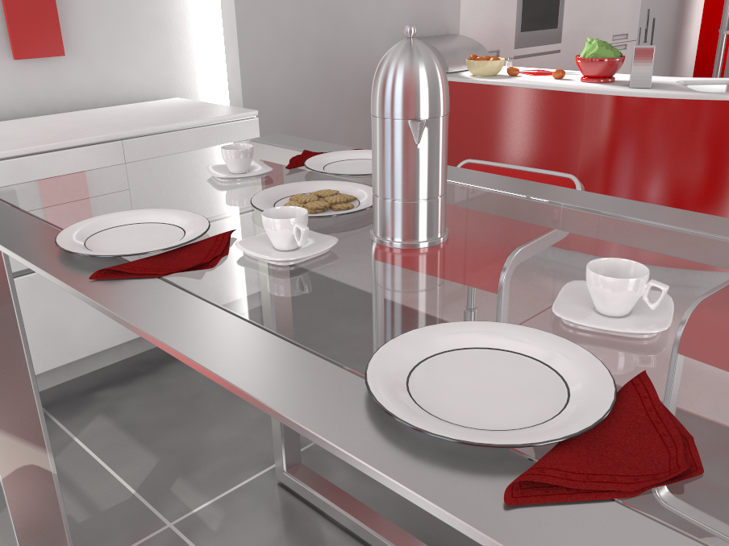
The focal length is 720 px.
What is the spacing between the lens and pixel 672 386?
0.63 m

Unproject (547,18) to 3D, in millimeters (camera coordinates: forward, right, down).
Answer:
(5033, 1277, -1777)

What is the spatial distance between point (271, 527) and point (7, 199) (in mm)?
1104

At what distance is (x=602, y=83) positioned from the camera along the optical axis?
11.3 ft

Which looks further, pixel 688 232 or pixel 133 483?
pixel 133 483

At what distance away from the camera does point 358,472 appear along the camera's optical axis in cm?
211

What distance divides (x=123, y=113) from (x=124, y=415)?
123 cm

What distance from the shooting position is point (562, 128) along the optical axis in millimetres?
3412

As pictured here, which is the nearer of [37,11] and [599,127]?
[37,11]

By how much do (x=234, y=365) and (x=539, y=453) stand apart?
0.30 metres

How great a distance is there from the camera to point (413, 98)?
35.8 inches

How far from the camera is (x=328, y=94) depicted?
3.77 m

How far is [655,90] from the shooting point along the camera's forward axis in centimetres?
317

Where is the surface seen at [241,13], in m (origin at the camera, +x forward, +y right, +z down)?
(3.27, -0.56, -1.19)

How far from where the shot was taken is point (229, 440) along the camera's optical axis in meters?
2.27

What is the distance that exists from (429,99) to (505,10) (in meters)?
4.12

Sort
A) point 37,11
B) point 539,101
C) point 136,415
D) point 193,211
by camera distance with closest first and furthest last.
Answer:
1. point 193,211
2. point 136,415
3. point 37,11
4. point 539,101

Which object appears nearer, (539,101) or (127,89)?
(127,89)

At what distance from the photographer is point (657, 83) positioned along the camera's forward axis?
3386 millimetres

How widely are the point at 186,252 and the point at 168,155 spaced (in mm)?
666

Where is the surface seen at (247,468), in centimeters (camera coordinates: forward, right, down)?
(214, -35, 59)

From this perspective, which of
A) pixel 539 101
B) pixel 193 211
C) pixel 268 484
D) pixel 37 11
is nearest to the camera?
pixel 193 211

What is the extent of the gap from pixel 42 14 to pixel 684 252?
8.85ft
